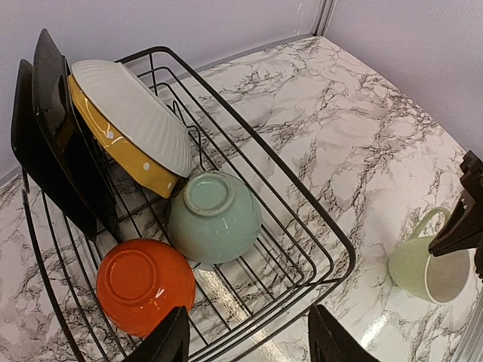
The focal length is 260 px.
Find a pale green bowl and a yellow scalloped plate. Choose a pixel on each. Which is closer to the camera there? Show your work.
Pale green bowl: pixel (215, 219), depth ≈ 25.7 cm
Yellow scalloped plate: pixel (143, 169), depth ≈ 22.1 cm
Comparison: 22.1 < 25.7
Closer to the camera: yellow scalloped plate
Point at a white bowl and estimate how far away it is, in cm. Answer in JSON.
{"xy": [118, 93], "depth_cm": 20.3}
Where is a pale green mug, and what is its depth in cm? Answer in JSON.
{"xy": [435, 279], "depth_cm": 25.8}
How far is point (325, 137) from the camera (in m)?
0.432
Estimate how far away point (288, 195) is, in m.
0.365
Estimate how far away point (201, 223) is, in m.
0.257
